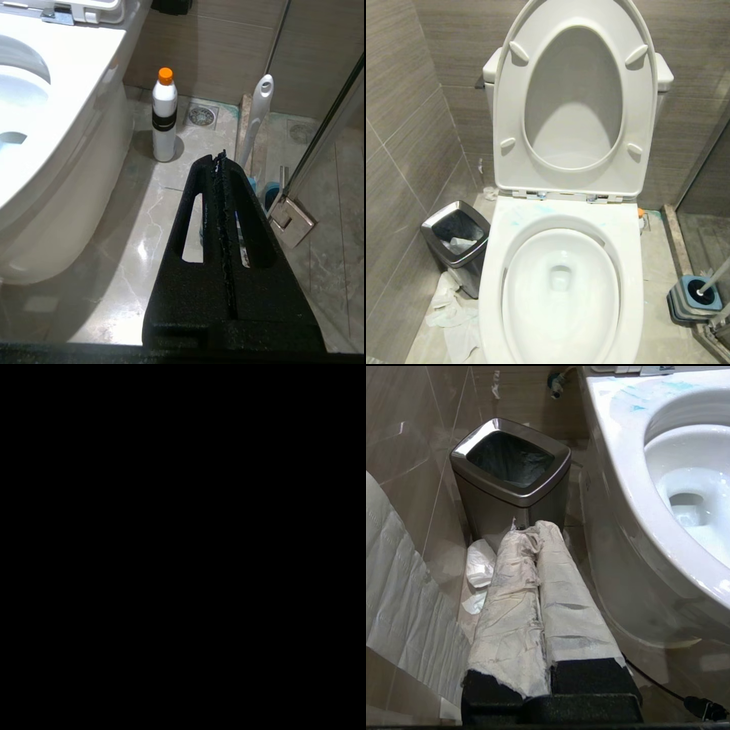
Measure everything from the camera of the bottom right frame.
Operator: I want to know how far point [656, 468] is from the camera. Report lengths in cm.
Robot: 61.5 cm
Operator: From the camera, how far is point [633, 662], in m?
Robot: 0.731 m
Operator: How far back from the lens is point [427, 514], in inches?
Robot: 22.7 in
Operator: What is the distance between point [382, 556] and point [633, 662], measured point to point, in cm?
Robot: 63.1 cm
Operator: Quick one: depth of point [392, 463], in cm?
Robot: 43.0 cm
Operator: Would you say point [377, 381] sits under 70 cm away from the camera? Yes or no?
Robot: yes
